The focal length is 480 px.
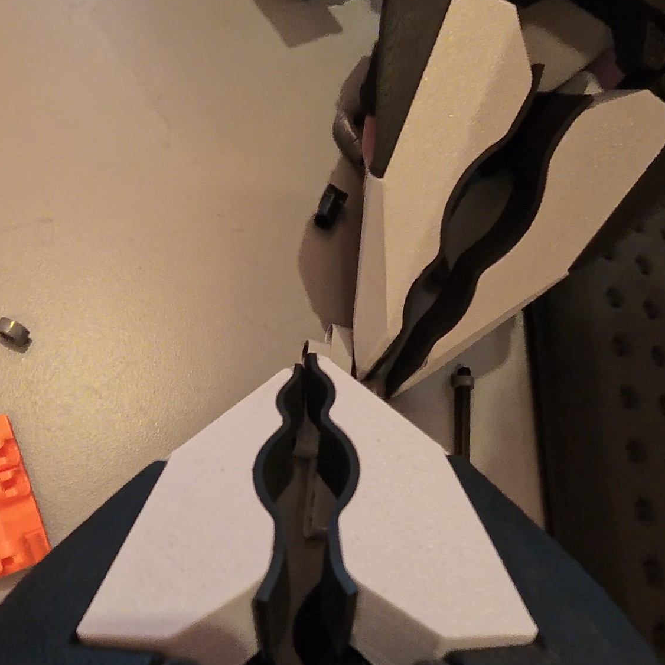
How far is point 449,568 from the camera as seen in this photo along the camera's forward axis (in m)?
0.07

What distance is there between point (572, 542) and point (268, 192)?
0.17 meters

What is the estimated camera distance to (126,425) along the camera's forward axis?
130 mm

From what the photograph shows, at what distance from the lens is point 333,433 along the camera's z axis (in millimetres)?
100

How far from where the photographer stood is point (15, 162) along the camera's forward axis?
0.483 ft

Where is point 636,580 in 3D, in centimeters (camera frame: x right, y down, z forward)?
(10.8, 8.9, 16.1)

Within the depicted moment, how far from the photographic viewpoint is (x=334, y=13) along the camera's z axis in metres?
0.23

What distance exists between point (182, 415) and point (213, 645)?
0.280ft

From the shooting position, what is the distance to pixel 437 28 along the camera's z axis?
12.0 centimetres

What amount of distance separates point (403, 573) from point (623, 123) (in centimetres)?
12.1

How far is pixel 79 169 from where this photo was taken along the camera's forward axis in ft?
0.51

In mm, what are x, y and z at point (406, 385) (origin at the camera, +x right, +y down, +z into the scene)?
(24, 19, 158)

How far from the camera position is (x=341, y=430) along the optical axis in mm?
101

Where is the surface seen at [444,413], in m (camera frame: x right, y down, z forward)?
(0.042, 0.032, 0.178)

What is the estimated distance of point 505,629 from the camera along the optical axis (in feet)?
0.19
